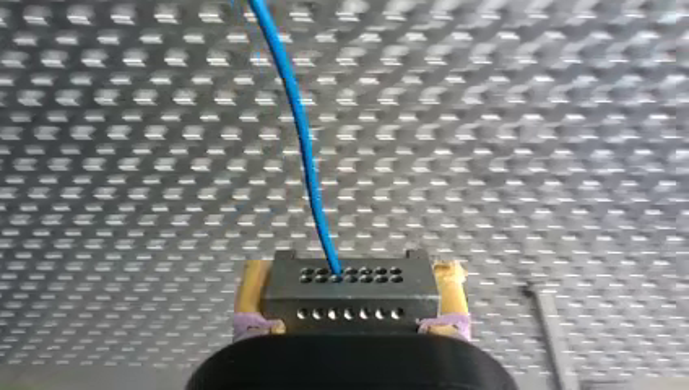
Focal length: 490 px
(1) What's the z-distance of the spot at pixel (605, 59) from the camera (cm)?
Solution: 21.7 centimetres
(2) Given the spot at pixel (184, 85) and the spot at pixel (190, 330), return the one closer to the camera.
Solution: the spot at pixel (184, 85)
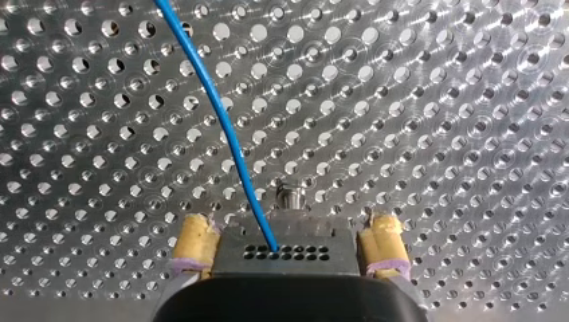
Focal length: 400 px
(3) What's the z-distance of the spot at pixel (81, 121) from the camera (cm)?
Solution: 24.1 centimetres
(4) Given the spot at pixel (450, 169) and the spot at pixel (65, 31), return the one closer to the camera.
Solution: the spot at pixel (65, 31)
